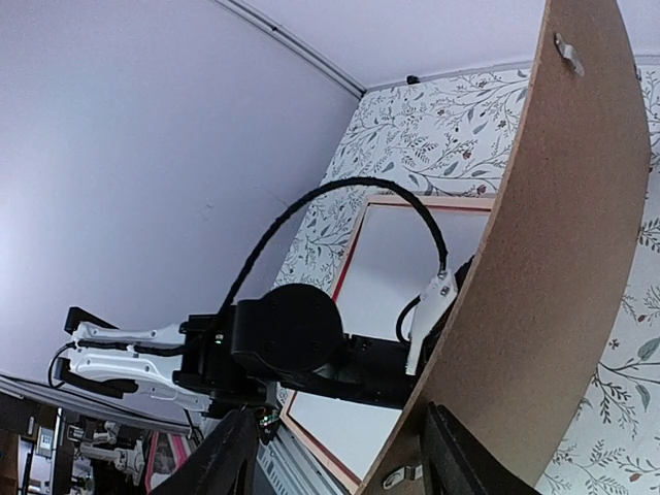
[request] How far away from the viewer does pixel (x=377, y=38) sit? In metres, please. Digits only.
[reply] 0.621
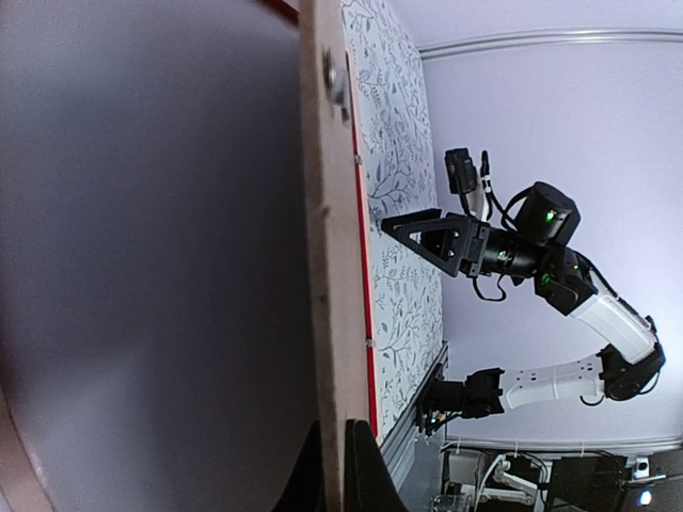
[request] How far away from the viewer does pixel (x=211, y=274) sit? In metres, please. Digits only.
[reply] 0.191
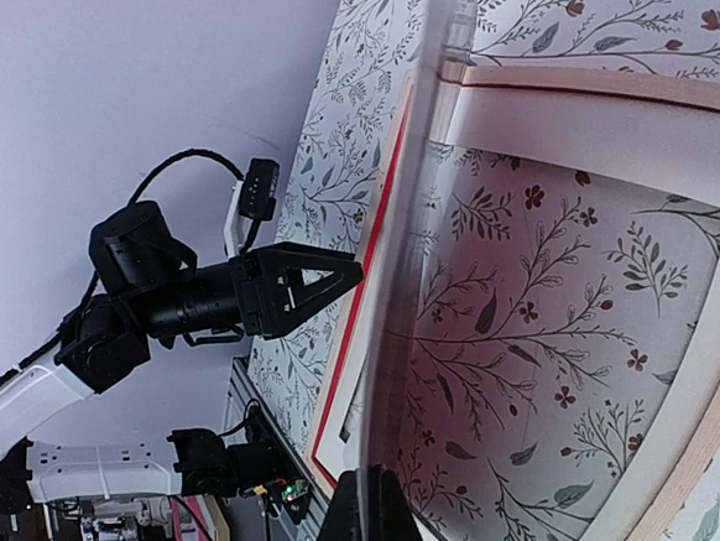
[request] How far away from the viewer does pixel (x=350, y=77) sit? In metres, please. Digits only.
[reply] 0.482
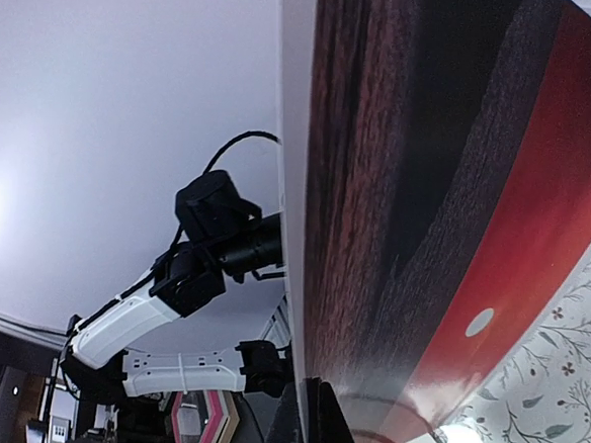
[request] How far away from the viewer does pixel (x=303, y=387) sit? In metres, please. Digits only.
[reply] 0.085
